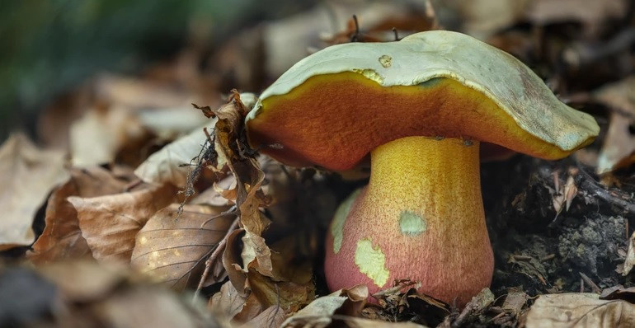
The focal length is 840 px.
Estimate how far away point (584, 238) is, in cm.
35.9
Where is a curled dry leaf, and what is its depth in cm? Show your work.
Location: (244, 180)
Edge pixels: (234, 91), (264, 274)
Span in the image = sqrt((264 - 234)^2 + (274 - 91)^2) = 185 px
Real span: about 7.5 cm
Depth = focal length * real span / span in the image = 840 * 7.5 / 185 = 34.1 cm
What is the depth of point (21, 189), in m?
0.466
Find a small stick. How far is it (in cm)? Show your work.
Location: (214, 256)
Edge pixels: (192, 301), (237, 217)
Span in the image = sqrt((237 - 192)^2 + (301 - 217)^2) = 95 px
Real span: about 4.1 cm
Depth = focal length * real span / span in the image = 840 * 4.1 / 95 = 36.3 cm
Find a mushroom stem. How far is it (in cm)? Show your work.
Location: (416, 222)
Edge pixels: (338, 288), (478, 158)
Span in the image = sqrt((478 - 338)^2 + (288 - 158)^2) = 191 px
Real span: about 7.7 cm
Depth = focal length * real span / span in the image = 840 * 7.7 / 191 = 33.9 cm
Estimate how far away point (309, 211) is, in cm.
42.3
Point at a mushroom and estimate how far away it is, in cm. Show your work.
Location: (411, 149)
Edge pixels: (251, 144), (592, 139)
Span in the image = sqrt((592 - 251)^2 + (144 - 139)^2) = 341 px
Real span: about 13.4 cm
Depth = focal length * real span / span in the image = 840 * 13.4 / 341 = 33.0 cm
